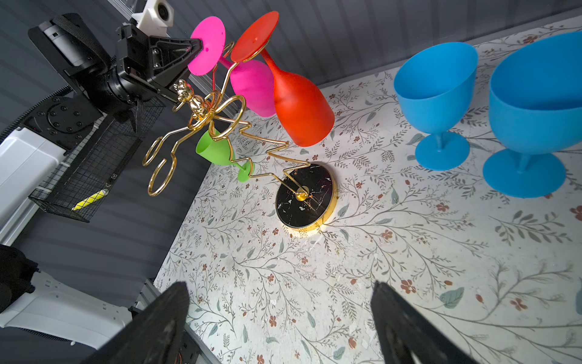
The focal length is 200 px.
- I need the actual distance from the point at <239, 234> to the point at <515, 294>, not the on-screen one. Round it.
- roughly 0.51m
- Give me the depth of the point at <273, 208>. Round it.
- Its depth is about 0.53m.
- What's the distance from my viewpoint to the point at <136, 217>? Round it.
- The camera is 0.72m from the point at <136, 217>.
